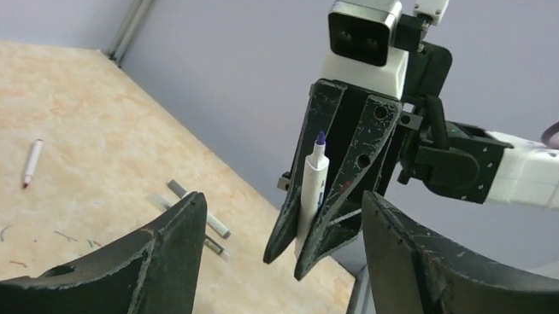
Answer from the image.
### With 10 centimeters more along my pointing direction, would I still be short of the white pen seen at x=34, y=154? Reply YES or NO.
YES

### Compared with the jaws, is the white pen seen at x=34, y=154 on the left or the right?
Left

